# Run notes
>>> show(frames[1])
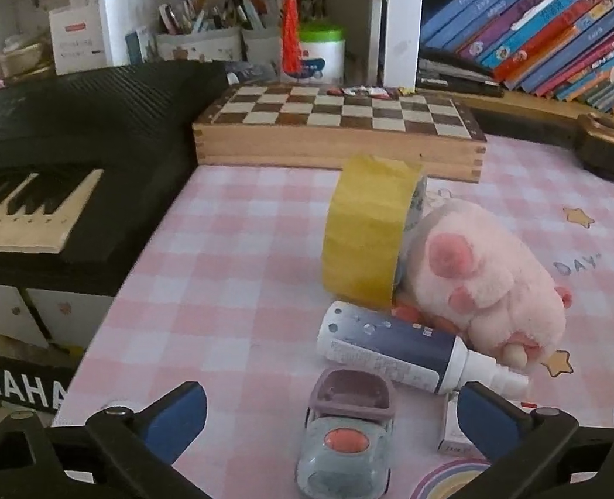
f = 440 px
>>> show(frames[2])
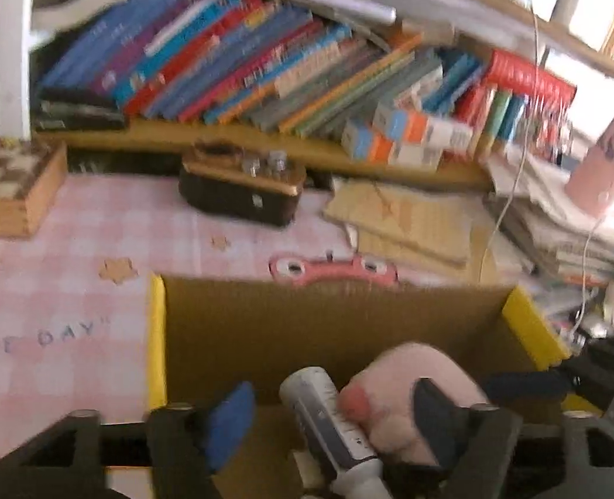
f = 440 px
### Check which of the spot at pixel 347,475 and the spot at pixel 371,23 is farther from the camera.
the spot at pixel 371,23

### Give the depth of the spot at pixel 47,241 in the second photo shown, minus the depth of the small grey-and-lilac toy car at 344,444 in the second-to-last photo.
21.9cm

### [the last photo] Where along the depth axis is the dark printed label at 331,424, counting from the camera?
about 22.9cm

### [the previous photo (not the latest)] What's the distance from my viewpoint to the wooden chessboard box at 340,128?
about 40.0cm

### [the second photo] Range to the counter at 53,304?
about 32.1cm

